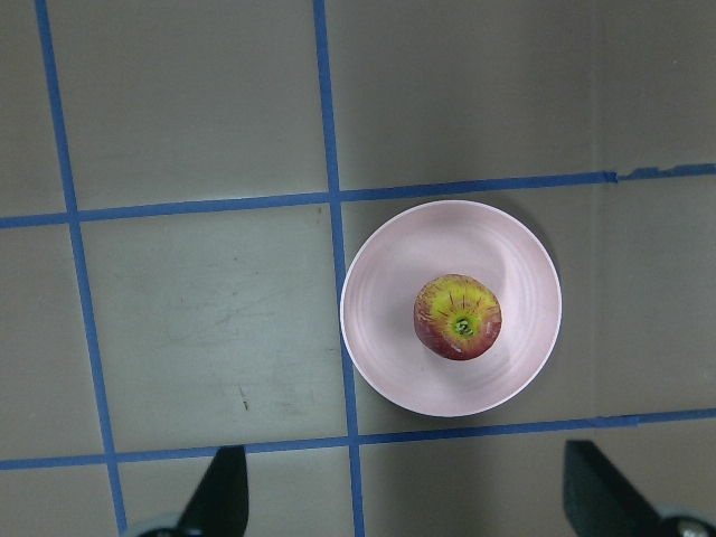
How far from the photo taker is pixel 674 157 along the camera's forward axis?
0.472 meters

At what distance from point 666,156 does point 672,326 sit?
0.162m

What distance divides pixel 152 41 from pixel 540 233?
38.8 cm

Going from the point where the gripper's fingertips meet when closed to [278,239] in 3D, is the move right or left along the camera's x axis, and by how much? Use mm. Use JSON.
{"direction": "left", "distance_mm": 91}

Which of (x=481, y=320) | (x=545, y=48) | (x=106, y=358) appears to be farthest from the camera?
(x=106, y=358)

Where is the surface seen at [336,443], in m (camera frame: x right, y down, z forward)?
(-0.027, 0.175, 0.514)

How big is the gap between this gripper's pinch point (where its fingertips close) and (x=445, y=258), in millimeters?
335

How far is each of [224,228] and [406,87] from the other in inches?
8.23

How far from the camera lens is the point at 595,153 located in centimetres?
47.1

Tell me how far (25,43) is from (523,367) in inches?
21.00

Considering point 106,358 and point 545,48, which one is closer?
point 545,48

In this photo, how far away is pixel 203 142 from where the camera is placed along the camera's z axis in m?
0.466

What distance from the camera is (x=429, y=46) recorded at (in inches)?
17.92

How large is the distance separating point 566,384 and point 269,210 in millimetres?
332

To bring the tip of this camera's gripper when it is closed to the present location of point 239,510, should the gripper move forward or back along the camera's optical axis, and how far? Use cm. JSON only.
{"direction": "back", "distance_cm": 2.1}

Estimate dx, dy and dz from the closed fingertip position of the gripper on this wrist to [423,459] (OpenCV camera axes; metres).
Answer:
(0.049, 0.133, 0.357)

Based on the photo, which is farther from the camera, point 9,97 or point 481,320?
point 9,97

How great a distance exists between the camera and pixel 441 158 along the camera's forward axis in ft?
1.544

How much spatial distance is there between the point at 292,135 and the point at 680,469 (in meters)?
0.506

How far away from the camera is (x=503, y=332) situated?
0.493 metres

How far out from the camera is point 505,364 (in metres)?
0.492

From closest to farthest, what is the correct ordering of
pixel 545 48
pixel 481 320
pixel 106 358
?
1. pixel 481 320
2. pixel 545 48
3. pixel 106 358

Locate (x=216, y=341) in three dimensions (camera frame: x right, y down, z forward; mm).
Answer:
(-140, 71, 496)

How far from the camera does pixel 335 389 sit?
505mm

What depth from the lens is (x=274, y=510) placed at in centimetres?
52.4

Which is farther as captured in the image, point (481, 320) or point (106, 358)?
point (106, 358)

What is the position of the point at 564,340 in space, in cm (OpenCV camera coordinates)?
(19.4, 7.1, 49.9)
